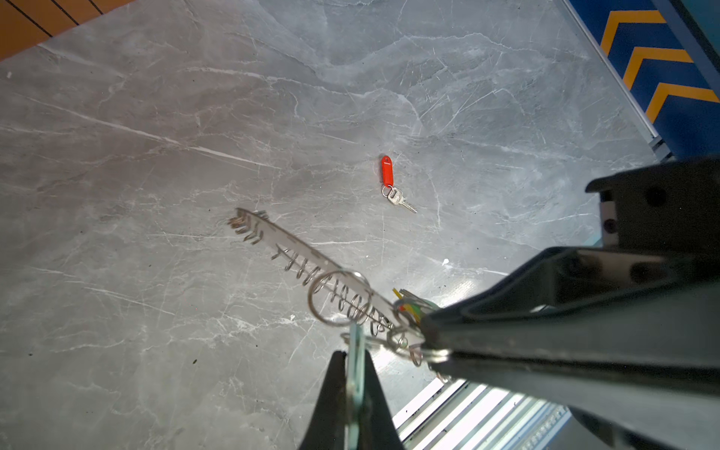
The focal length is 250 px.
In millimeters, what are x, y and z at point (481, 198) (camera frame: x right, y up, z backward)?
(219, 35, -424)

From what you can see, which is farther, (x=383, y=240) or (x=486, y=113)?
(x=486, y=113)

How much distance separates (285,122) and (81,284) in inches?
13.48

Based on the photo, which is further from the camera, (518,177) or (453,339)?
(518,177)

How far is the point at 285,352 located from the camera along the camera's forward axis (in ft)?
1.17

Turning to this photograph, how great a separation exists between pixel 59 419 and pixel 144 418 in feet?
0.32

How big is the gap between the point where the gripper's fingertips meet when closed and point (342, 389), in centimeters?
2.1

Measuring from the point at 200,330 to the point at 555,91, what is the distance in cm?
70.1

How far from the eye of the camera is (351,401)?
70 mm

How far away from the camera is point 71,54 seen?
36.2 centimetres

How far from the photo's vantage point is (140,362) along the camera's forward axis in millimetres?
333

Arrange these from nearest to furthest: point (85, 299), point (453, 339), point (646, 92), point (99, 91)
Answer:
1. point (453, 339)
2. point (85, 299)
3. point (99, 91)
4. point (646, 92)

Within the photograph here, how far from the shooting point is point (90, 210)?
34.4cm

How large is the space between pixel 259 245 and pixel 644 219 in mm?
367

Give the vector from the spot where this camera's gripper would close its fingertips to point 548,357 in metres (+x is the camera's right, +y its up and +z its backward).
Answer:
(0.053, 0.017, 0.028)

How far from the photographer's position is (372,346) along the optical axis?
37.1 cm

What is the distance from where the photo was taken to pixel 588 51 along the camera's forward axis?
49.7 centimetres

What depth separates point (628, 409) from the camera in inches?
2.38

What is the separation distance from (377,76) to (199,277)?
400mm

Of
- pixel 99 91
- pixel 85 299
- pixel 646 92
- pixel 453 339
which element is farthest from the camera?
pixel 646 92

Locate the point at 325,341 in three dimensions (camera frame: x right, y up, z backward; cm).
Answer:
(-3.7, -16.4, -36.6)

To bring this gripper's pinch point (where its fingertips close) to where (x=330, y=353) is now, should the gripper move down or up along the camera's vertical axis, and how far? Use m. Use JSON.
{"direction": "down", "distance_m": 0.129}

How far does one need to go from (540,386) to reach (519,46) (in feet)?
1.93

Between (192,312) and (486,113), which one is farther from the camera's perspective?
(486,113)

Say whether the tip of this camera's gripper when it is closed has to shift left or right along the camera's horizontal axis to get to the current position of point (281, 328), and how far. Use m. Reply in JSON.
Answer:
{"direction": "left", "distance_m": 0.098}

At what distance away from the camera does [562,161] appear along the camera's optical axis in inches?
17.84

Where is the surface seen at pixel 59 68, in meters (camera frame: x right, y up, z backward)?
(-0.414, 0.202, -0.358)
